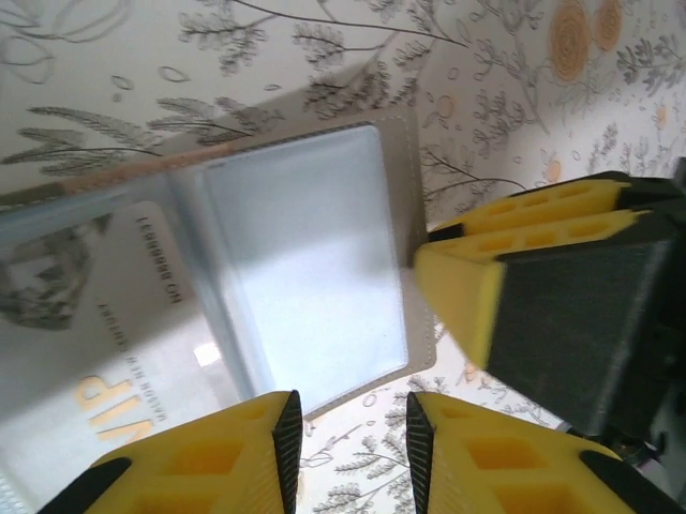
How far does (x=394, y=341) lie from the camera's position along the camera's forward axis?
0.548 feet

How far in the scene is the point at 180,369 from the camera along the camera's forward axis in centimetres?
11.7

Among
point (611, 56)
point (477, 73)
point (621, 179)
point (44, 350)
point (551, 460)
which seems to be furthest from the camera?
point (611, 56)

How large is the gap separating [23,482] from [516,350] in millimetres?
130

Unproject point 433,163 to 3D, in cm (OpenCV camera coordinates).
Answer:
(3.6, -4.0, 17.5)

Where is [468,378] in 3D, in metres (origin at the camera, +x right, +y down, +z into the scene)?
(0.066, 0.065, 0.224)

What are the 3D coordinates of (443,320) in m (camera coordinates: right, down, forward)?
(0.030, 0.020, 0.131)

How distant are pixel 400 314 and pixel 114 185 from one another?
4.21 inches

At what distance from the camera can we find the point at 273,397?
0.085 meters

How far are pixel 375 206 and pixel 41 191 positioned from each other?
9.6 cm

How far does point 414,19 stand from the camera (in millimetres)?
154

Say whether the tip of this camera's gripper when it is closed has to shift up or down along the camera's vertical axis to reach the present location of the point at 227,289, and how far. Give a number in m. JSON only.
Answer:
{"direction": "up", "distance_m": 0.025}

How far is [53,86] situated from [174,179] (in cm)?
3.3

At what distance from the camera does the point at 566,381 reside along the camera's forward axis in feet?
0.361

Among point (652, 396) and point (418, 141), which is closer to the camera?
point (652, 396)

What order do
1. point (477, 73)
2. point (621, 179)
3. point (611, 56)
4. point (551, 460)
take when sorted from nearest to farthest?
point (551, 460) < point (621, 179) < point (477, 73) < point (611, 56)

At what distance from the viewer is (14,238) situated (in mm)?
91

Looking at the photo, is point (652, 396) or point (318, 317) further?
point (318, 317)

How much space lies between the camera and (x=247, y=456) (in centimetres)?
6.4

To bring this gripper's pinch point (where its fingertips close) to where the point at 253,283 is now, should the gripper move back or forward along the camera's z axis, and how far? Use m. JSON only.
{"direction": "forward", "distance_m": 0.035}

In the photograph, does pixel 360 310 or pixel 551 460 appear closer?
pixel 551 460

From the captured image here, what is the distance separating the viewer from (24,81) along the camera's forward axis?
95mm

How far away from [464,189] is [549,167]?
0.230 feet

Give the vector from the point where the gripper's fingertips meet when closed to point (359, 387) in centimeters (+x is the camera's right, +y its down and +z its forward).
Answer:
(0.3, 1.8, 7.4)

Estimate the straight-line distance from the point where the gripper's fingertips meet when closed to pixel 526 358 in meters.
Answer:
0.051

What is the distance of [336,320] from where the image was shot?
5.91 inches

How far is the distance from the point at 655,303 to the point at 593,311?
0.014 m
